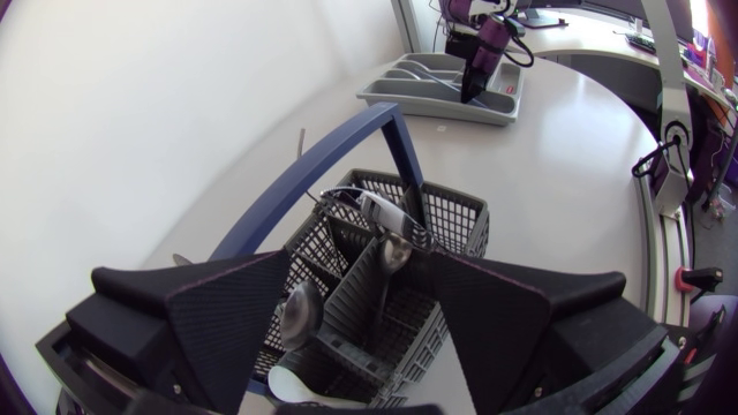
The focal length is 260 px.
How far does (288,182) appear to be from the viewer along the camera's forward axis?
0.421 ft

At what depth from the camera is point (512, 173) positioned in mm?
355

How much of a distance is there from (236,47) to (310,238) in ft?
2.055

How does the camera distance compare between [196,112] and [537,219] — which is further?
[196,112]

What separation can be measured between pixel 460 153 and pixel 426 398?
0.370 metres

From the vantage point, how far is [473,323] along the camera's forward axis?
0.068m

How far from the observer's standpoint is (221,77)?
0.587m

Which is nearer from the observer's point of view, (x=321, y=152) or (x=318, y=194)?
(x=321, y=152)

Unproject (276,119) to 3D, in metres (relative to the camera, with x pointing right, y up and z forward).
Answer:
(-0.253, 0.212, 0.760)

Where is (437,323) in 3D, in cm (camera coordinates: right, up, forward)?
(5.4, -9.1, 15.4)

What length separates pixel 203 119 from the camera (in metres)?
0.578

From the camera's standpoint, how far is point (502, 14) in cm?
29.7

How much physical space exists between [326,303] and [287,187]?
0.334 feet

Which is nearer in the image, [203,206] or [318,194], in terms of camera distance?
[318,194]

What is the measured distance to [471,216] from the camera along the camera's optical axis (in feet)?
0.737

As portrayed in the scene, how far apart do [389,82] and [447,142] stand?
0.807 ft

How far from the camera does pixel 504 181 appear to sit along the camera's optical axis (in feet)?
1.148
